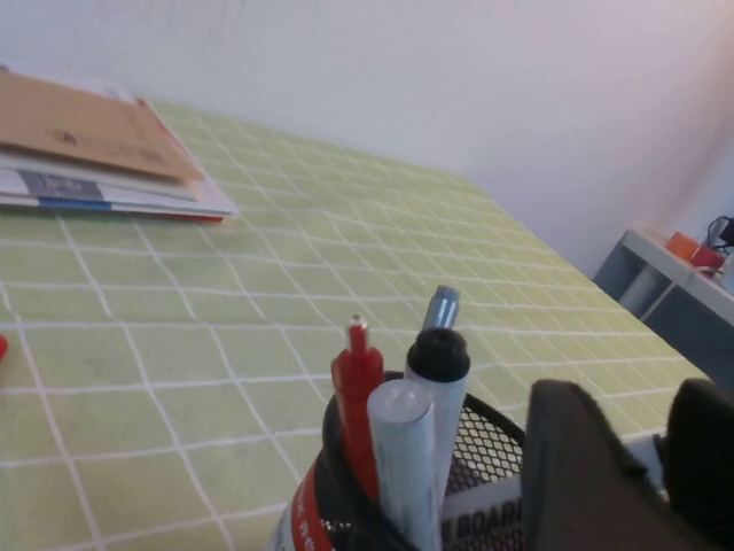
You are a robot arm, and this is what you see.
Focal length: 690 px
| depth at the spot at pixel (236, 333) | 39.2 cm |
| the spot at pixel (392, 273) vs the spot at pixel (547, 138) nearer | the spot at pixel (392, 273) |
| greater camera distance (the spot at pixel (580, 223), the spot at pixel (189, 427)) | the spot at pixel (580, 223) |
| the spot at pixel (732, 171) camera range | 132.3 cm |
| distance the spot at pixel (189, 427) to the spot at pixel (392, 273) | 28.5 cm |
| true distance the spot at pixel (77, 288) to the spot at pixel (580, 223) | 97.2 cm |
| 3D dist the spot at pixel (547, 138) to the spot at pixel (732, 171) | 53.3 cm |
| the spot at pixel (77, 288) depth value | 36.3 cm |
